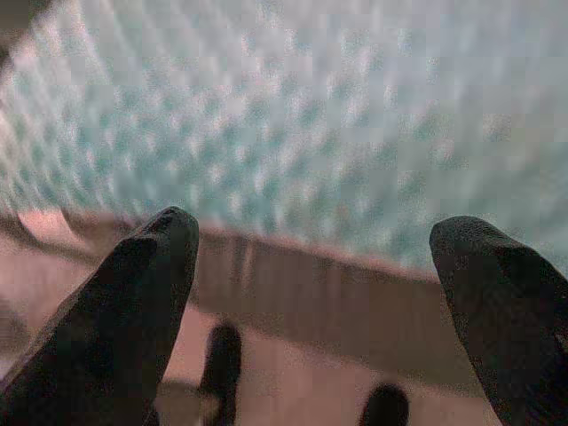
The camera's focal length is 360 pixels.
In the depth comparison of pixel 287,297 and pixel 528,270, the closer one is pixel 528,270.
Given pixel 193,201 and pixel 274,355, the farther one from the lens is pixel 274,355.
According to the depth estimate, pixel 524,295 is 6.4 centimetres from the camera.
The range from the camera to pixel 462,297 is 8.5 centimetres.
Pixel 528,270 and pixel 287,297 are 20.1 centimetres apart.
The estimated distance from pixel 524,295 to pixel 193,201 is 13.0 centimetres.
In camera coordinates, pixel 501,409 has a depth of 7.1 centimetres.
